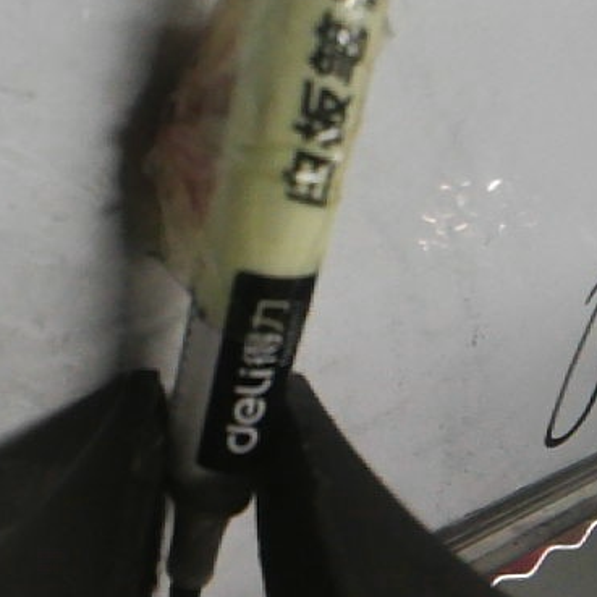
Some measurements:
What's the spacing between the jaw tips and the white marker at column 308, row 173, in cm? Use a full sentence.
The straight-line distance between the gripper tips and the white marker at column 308, row 173 is 4.9 cm.
